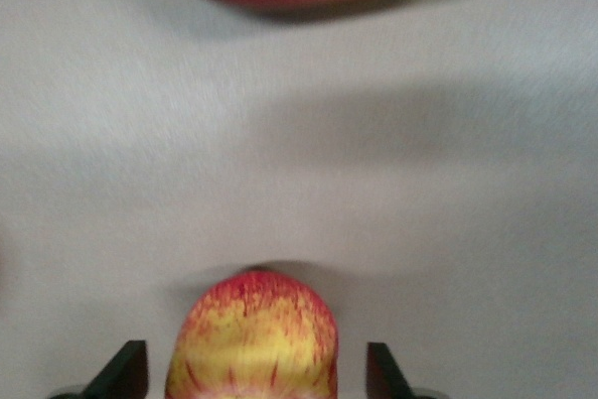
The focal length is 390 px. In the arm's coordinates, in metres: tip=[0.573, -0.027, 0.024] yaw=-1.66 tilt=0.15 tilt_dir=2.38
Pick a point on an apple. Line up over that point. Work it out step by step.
Apple: at (250, 371)
Going straight down, the gripper lands at: (256, 365)
Offset right in the image ≈ 0.004 m
Offset up in the image ≈ 0.021 m
Image right, in the arm's axes = (cos(yaw), sin(yaw)) = (cos(-1.66), sin(-1.66)) = (-0.089, -0.996)
Image up, in the arm's axes = (-sin(yaw), cos(yaw)) = (0.996, -0.089)
Move = offset right × image right + offset up × image up = 0.004 × (-0.089, -0.996) + 0.021 × (0.996, -0.089) = (0.021, -0.006) m
Target = tip + move = (0.573, -0.027) + (0.021, -0.006) = (0.594, -0.033) m
Distance to move = √(0.021² + (-0.006)²) = 0.022 m
Already lined up (within 0.02 m)? 0.022 ≥ 0.02, so no
